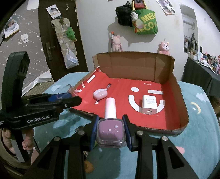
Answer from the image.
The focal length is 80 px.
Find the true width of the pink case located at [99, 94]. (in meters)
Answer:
0.055 m
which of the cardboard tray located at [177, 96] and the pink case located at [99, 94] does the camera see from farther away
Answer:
the pink case
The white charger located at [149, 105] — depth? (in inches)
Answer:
9.0 in
